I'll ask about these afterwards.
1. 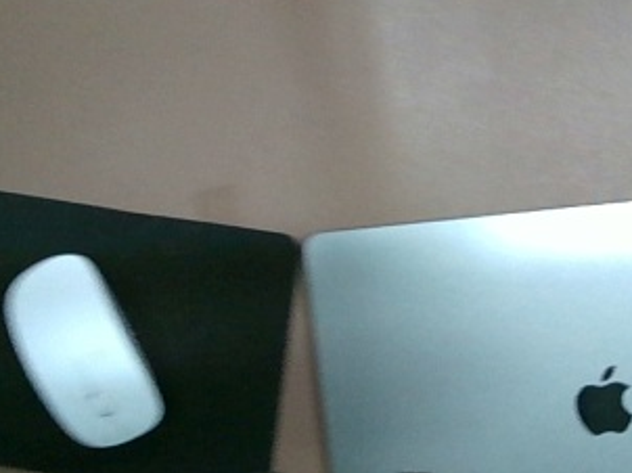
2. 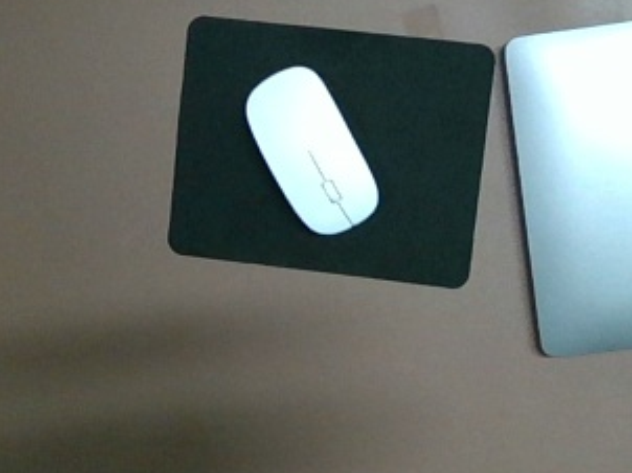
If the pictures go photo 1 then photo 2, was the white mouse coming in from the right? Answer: No
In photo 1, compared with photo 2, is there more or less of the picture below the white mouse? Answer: Less
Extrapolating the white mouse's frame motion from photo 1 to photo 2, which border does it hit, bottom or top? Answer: Top
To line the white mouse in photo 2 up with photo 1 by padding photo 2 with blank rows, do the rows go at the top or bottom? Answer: Top
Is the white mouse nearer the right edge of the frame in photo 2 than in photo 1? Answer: Yes
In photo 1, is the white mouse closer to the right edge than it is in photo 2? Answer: No
